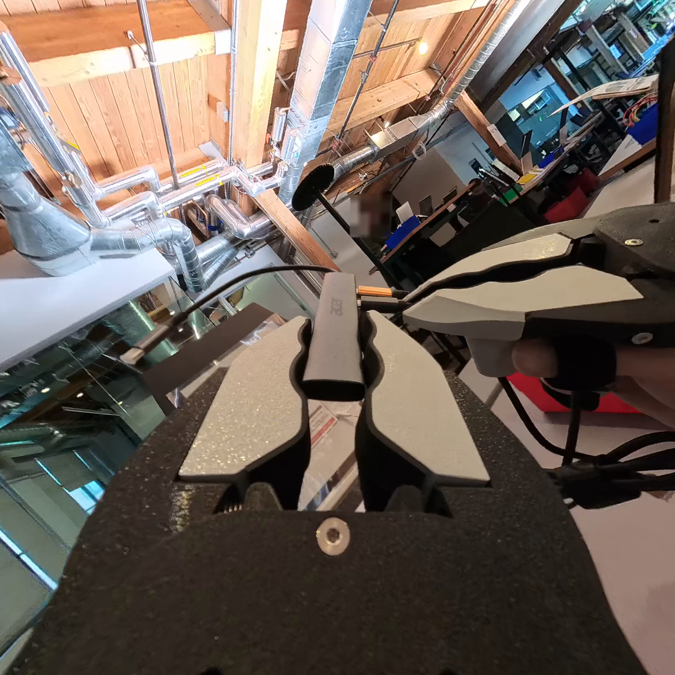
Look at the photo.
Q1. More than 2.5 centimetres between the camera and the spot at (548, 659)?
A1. Yep

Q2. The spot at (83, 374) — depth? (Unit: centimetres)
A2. Approximately 431.7 centimetres.

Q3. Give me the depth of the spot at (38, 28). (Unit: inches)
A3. It's roughly 61.9 inches from the lens.

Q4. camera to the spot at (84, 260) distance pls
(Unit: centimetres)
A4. Around 233.3 centimetres.

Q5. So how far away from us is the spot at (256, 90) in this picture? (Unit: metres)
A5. Around 2.322 metres.

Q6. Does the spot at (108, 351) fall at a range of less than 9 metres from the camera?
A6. Yep

